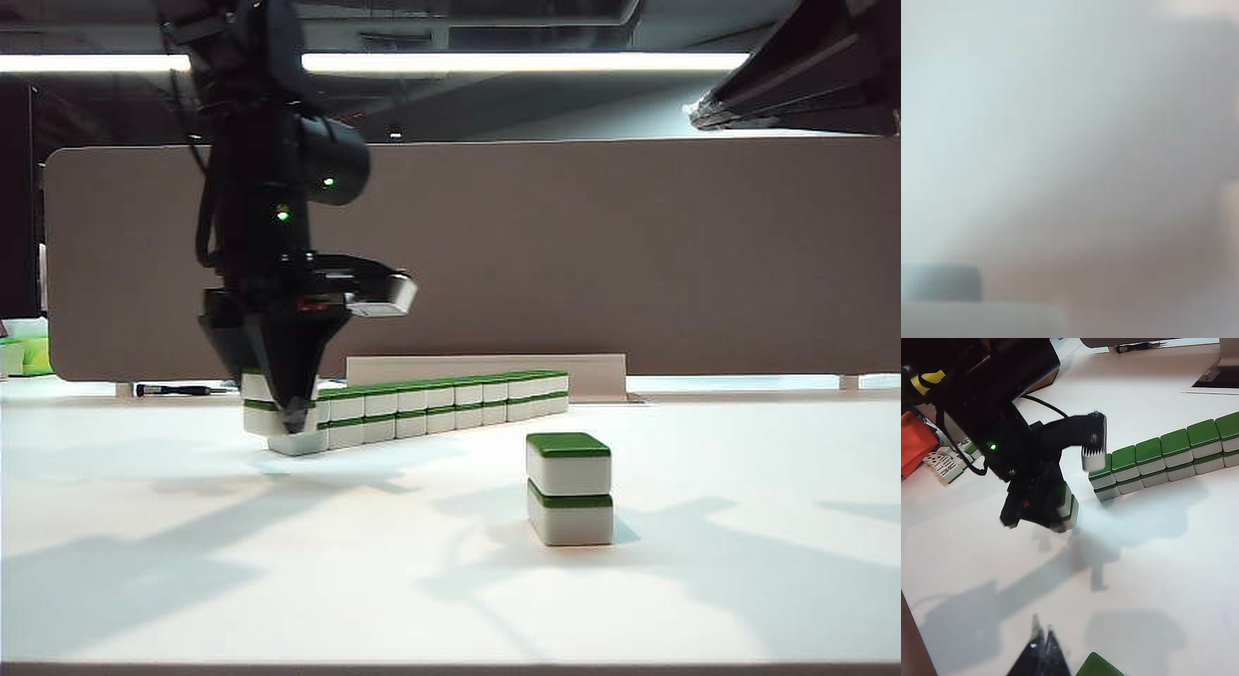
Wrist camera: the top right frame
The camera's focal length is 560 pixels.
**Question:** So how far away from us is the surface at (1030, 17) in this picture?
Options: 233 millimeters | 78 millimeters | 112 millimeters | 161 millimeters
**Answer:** 112 millimeters

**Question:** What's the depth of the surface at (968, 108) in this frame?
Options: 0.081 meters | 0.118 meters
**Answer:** 0.118 meters

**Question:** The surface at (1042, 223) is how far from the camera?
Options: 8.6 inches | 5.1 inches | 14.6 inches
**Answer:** 5.1 inches

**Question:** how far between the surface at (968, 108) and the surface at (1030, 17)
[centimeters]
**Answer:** 2.3 centimeters

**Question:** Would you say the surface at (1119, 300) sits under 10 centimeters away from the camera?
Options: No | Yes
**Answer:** No

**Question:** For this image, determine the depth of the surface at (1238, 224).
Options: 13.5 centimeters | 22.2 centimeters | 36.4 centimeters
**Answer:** 13.5 centimeters

